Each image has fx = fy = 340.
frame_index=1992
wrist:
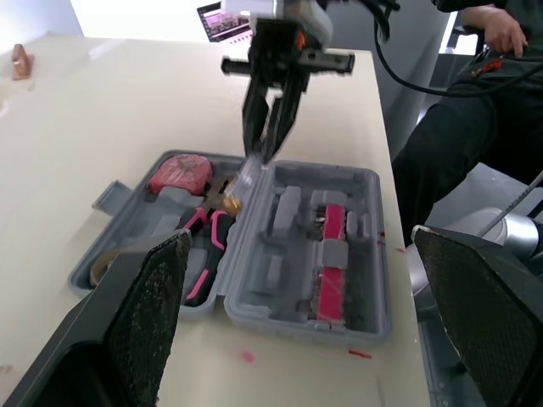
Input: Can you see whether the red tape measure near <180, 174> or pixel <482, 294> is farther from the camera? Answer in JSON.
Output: {"estimate": "red tape measure near <180, 174>"}
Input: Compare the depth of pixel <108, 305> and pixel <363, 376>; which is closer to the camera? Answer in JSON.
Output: {"estimate": "pixel <108, 305>"}
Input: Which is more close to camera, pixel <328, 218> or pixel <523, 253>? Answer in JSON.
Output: {"estimate": "pixel <328, 218>"}
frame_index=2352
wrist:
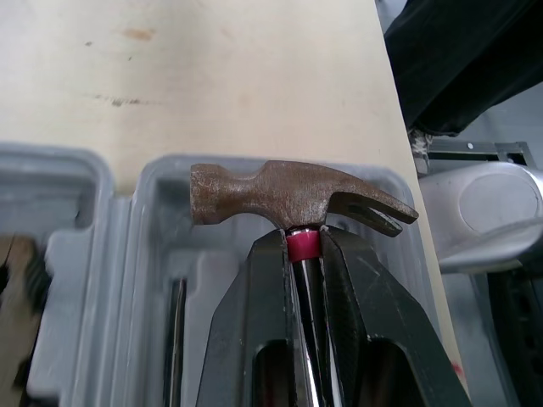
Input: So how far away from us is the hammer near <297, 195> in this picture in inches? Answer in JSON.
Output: {"estimate_in": 4.1}
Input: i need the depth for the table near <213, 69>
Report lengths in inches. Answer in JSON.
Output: {"estimate_in": 7.0}
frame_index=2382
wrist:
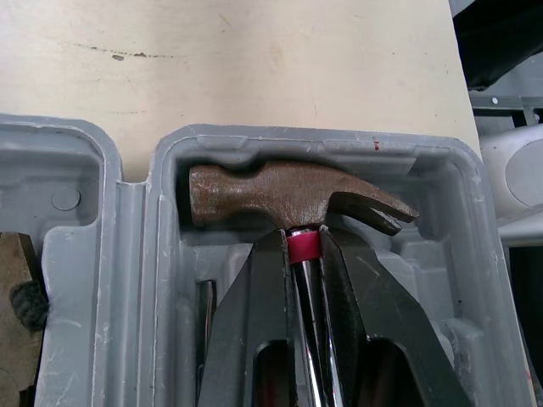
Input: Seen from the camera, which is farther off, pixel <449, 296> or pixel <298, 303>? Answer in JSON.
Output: {"estimate": "pixel <449, 296>"}
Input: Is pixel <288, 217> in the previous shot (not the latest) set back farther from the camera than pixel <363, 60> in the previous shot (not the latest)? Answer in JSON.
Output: {"estimate": false}
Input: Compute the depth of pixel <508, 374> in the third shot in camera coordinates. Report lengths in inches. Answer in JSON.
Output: {"estimate_in": 4.2}
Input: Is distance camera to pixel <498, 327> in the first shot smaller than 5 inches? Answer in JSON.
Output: {"estimate": true}
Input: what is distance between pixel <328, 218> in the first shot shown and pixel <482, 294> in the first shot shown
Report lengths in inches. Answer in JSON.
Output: {"estimate_in": 9.0}
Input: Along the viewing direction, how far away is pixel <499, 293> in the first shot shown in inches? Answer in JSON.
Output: {"estimate_in": 2.6}
